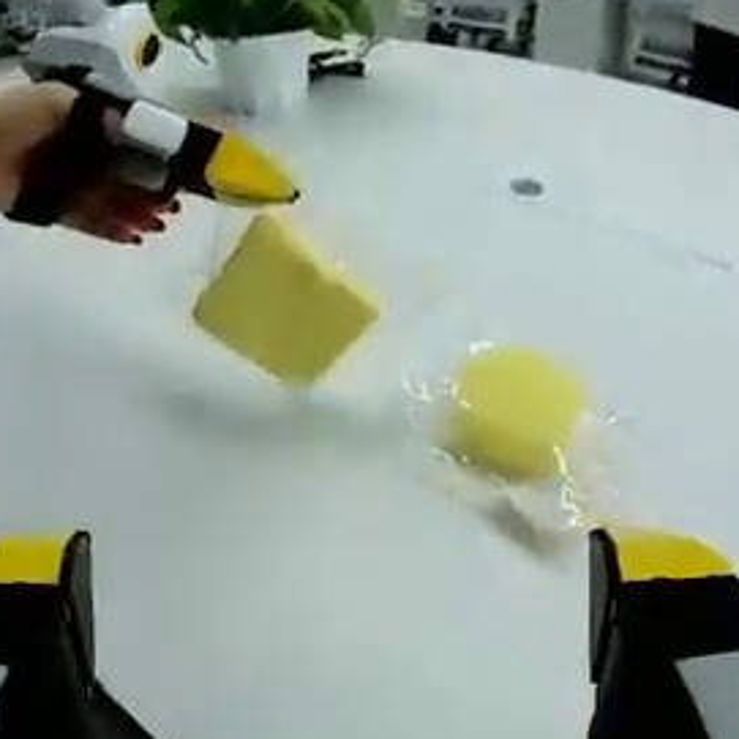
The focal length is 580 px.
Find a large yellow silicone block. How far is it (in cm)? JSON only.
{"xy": [276, 306], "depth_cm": 31.9}
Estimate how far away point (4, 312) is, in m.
0.494
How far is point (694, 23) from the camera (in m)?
2.206
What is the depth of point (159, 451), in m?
0.357
